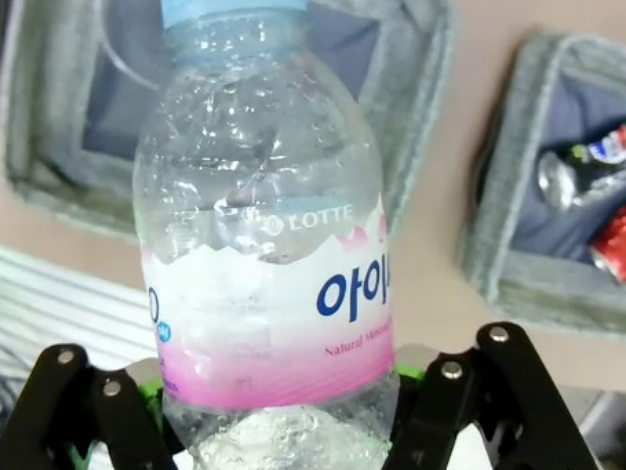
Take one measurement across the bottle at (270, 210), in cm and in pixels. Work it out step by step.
Actual size ~ 5.5 cm
Edge pixels: (136, 223), (380, 201)
Apparent size = sqrt((380 - 136)**2 + (223 - 201)**2) = 245 px
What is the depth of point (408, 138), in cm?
33.2
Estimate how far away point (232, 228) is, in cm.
9.8
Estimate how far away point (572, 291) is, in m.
0.404
